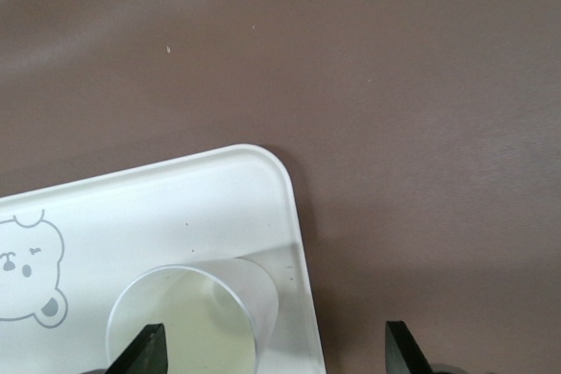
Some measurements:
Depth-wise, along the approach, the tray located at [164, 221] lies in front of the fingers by 106mm.
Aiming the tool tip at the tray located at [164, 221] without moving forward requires 85mm left and 27mm up.
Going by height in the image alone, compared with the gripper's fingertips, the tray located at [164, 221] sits higher.
